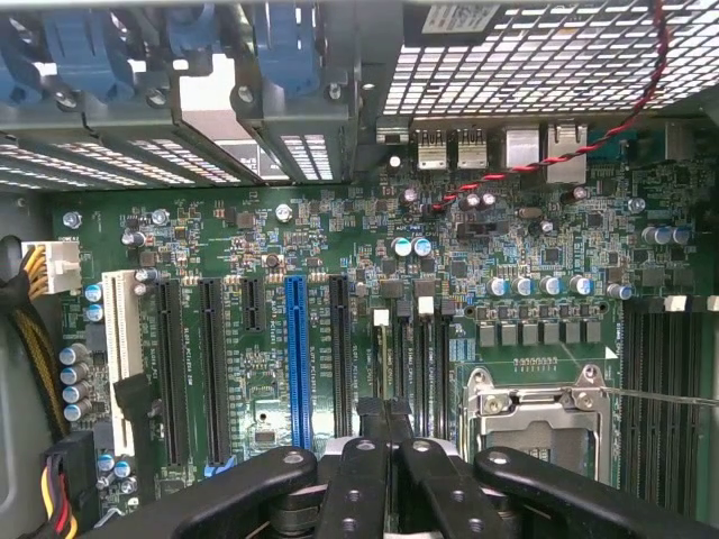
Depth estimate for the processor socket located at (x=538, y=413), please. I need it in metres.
0.216 m, roughly.
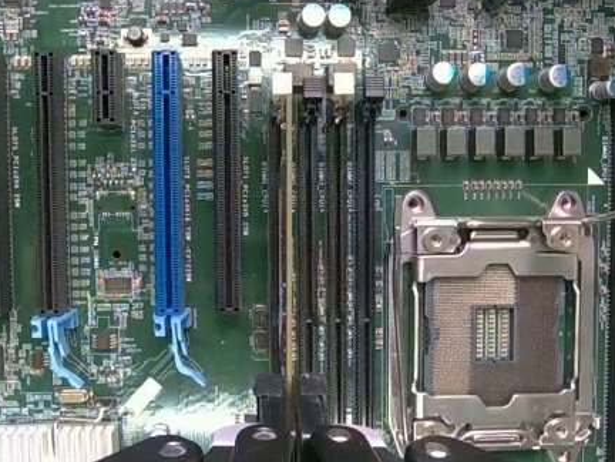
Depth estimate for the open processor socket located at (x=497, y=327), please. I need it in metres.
0.210 m, roughly.
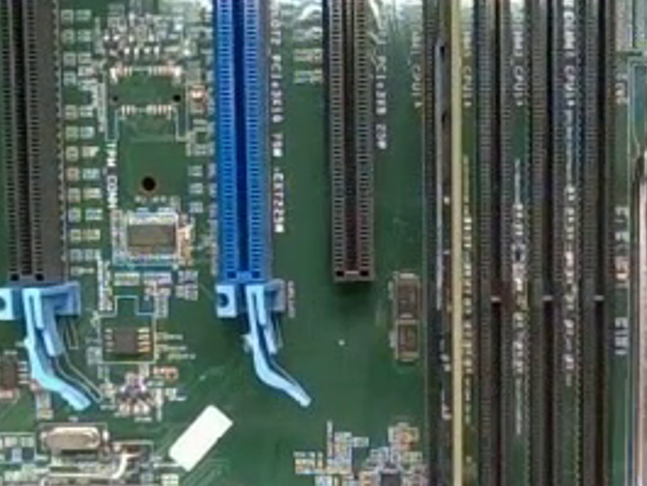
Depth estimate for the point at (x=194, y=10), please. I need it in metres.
0.197 m, roughly.
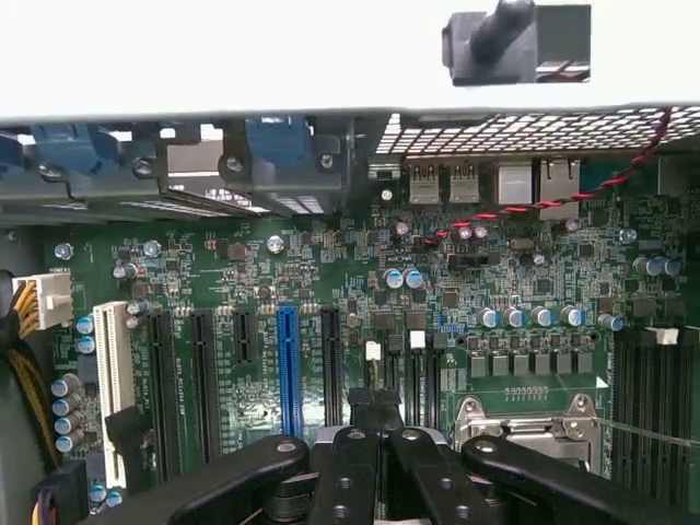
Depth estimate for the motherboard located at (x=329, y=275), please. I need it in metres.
0.208 m, roughly.
